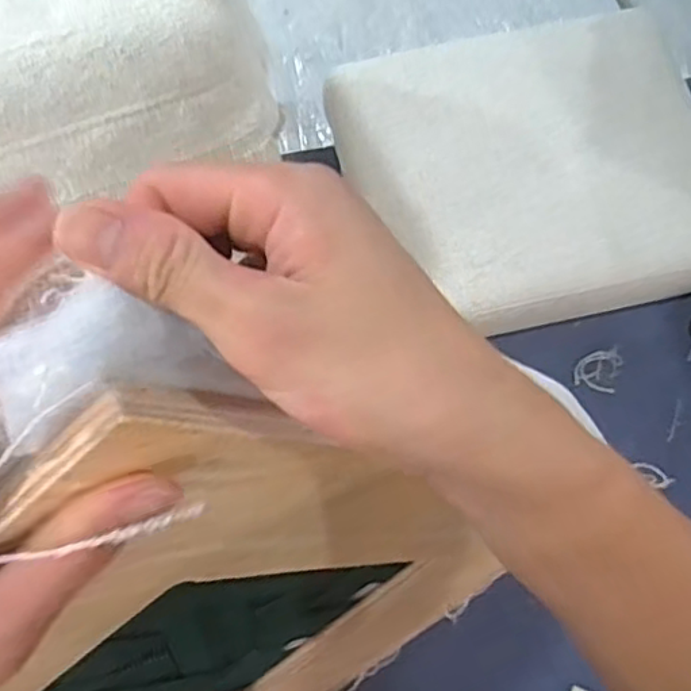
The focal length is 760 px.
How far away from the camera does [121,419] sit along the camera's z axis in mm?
219

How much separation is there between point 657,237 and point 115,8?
0.62m

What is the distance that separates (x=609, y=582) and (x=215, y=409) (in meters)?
0.14

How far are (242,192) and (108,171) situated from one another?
287 millimetres

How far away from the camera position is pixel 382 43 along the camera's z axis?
1293mm

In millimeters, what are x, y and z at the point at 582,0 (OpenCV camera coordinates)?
(429, -627, 1299)

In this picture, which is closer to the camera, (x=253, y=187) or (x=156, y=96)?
(x=253, y=187)

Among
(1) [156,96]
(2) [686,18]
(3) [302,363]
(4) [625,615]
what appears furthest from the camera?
(2) [686,18]

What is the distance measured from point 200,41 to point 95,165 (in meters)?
0.10

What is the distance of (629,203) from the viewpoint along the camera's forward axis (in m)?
0.83

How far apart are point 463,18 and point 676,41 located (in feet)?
1.24

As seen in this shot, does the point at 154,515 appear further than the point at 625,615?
No

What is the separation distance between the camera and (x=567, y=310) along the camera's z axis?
0.83 metres

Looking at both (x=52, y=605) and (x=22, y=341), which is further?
(x=52, y=605)

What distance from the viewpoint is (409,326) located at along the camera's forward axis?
0.20m

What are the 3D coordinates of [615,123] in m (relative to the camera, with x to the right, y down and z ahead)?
(0.329, -0.270, 0.879)

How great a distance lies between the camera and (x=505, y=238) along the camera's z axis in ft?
2.70

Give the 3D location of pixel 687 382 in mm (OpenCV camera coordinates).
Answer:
(369, 40, 790)

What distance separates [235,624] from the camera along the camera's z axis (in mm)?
460

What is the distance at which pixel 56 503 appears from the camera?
0.23m

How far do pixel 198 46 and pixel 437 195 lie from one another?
45.7cm

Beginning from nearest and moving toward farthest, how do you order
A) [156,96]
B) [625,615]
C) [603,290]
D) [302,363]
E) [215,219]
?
1. [302,363]
2. [215,219]
3. [625,615]
4. [156,96]
5. [603,290]

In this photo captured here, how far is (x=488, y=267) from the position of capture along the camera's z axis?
2.709 ft
